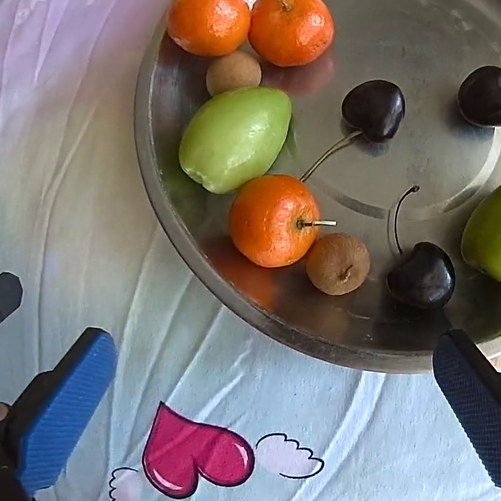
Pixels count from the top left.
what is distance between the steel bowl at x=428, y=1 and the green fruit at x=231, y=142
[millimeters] 145 mm
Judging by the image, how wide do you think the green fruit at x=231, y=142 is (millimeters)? 38 mm
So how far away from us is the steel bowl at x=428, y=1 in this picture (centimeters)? 18.0 cm
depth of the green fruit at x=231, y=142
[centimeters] 14.8 cm
